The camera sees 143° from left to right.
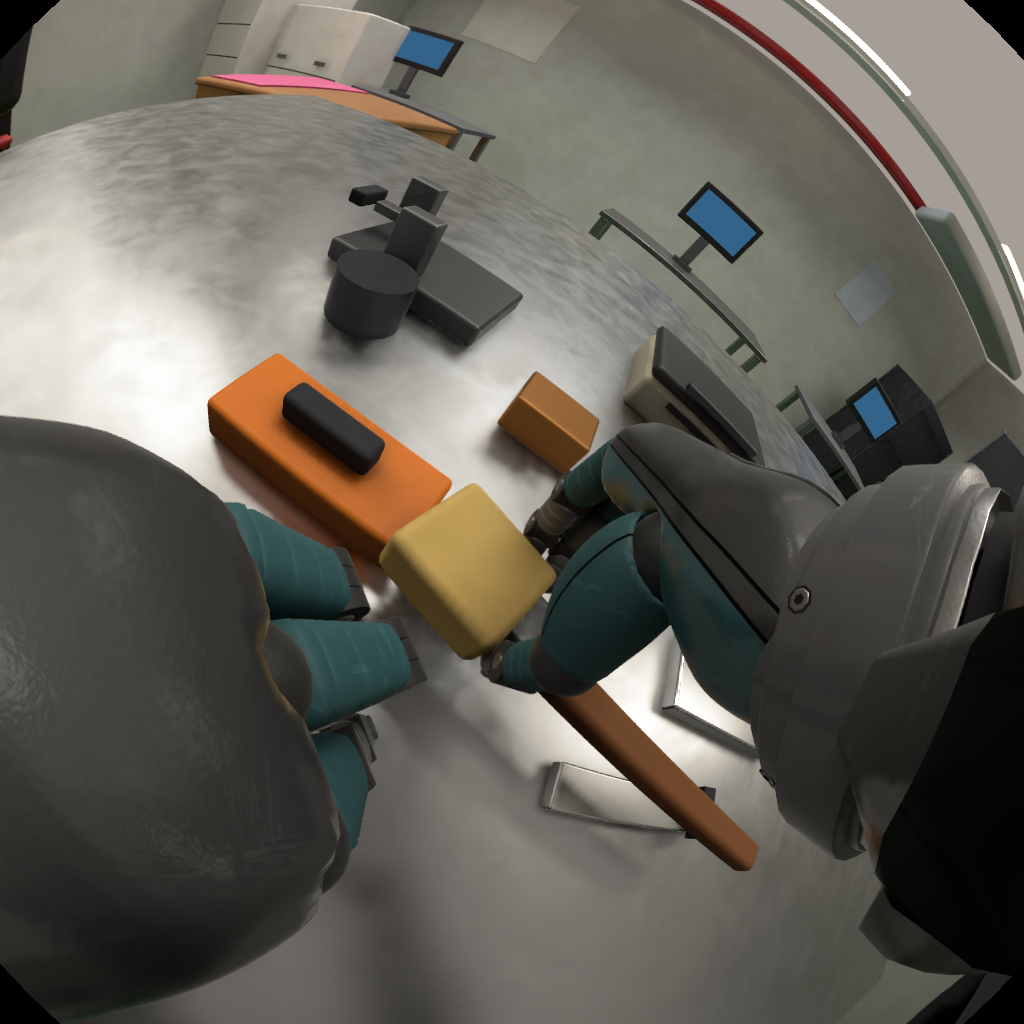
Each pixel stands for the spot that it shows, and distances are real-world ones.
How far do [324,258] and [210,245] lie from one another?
11.9cm

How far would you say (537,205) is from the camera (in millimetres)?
821

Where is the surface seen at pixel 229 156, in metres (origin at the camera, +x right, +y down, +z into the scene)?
(-0.420, -0.528, 0.341)

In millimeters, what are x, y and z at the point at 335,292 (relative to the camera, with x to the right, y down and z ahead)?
(-134, -167, 263)

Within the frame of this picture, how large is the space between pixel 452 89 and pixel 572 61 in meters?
1.369

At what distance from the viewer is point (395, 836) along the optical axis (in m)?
0.147

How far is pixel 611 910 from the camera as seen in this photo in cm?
16.5

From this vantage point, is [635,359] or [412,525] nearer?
[412,525]

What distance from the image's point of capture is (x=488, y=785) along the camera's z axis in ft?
0.600

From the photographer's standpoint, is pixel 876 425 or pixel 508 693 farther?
pixel 876 425

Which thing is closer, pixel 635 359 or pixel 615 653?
pixel 615 653

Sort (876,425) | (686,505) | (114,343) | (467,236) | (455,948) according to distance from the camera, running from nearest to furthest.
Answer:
(686,505)
(455,948)
(114,343)
(467,236)
(876,425)

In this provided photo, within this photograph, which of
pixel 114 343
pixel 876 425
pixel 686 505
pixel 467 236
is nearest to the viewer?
pixel 686 505

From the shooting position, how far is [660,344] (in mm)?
453

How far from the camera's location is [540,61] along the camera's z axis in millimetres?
2378

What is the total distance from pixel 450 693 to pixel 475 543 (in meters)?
0.090

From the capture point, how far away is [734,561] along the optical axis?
60mm

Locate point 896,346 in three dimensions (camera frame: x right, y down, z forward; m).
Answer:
(4.469, -1.924, 3.008)

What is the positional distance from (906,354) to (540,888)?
5804 mm

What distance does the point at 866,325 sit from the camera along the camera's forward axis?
3.070 metres

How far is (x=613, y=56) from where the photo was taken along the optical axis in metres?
2.152

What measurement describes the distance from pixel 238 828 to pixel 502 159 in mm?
5118

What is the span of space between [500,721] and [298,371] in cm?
23.1
